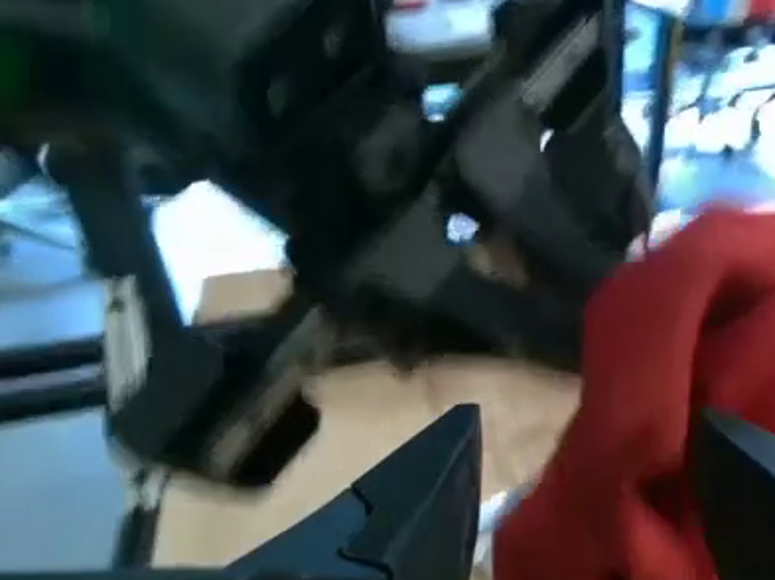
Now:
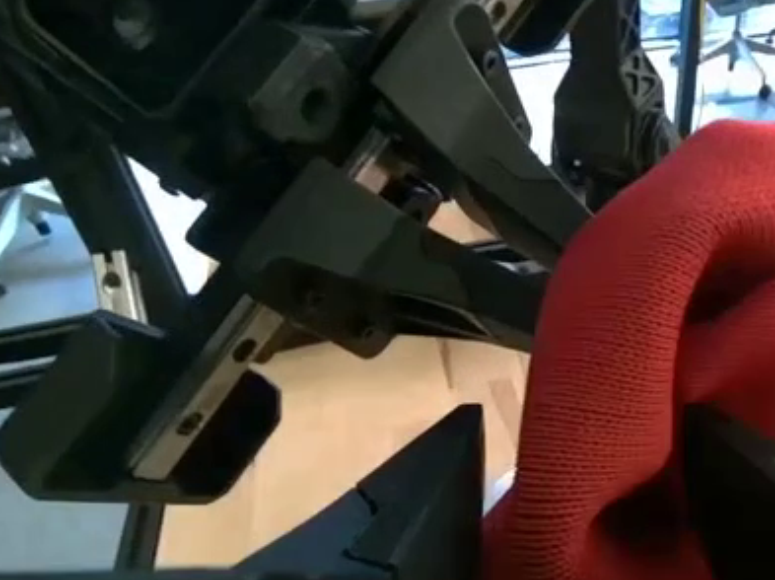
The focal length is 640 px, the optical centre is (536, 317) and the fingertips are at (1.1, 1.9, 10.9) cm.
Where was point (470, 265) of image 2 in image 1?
[508, 293]
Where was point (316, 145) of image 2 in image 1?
[392, 194]
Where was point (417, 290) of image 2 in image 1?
[469, 312]
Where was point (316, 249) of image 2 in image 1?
[393, 276]
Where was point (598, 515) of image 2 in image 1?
[632, 487]
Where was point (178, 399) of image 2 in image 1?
[249, 399]
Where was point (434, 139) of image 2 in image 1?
[492, 196]
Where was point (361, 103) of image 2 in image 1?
[427, 164]
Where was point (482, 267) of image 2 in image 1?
[513, 295]
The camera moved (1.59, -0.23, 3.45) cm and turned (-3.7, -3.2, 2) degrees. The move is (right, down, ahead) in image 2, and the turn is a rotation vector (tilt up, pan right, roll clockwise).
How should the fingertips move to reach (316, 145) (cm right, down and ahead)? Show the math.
In image 1: (392, 194)
Lens distortion: small
With the camera's turn undone = (392, 194) rotated by (3.7, 3.2, -2) degrees = (422, 157)
Parallax in x = 422 - 316 = 106 px
Pixels from centre = 422 - 536 = -114 px
Depth = (focal length * move right - pixels from centre * move ahead) / parallax = (640 * 1.59 - (-114) * 3.45) / 106 = (1017.6 - (-393.3)) / 106 = 1410.9 / 106 = 13.3 cm
Right of the camera = (x - centre x) * depth / focal length = (316 - 536) * 13.3 / 640 = -4.6 cm
Down from the camera = (y - centre y) * depth / focal length = (145 - 317) * 13.3 / 640 = -3.6 cm
From the fingertips = (right, down, depth) - fingertips = (-4.6, -3.6, 13.3) - (1.1, 1.9, 10.9) = (-5.7, -5.5, 2.4) cm
Would closing now pinch that exact spot? no
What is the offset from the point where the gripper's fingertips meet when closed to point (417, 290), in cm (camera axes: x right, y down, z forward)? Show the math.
In image 1: (469, 312)
Lens distortion: small
With the camera's turn undone = (469, 312) rotated by (3.7, 3.2, -2) degrees = (504, 272)
Parallax in x = 504 - 417 = 87 px
Pixels from centre = 504 - 536 = -32 px
Depth = (focal length * move right - pixels from centre * move ahead) / parallax = (640 * 1.59 - (-32) * 3.45) / 87 = (1017.6 - (-110.4)) / 87 = 1128 / 87 = 13.0 cm
Right of the camera = (x - centre x) * depth / focal length = (417 - 536) * 13.0 / 640 = -2.4 cm
Down from the camera = (y - centre y) * depth / focal length = (290 - 317) * 13.0 / 640 = -0.5 cm
From the fingertips = (right, down, depth) - fingertips = (-2.4, -0.5, 13.0) - (1.1, 1.9, 10.9) = (-3.5, -2.4, 2.1) cm
Would closing now pinch that exact spot? no
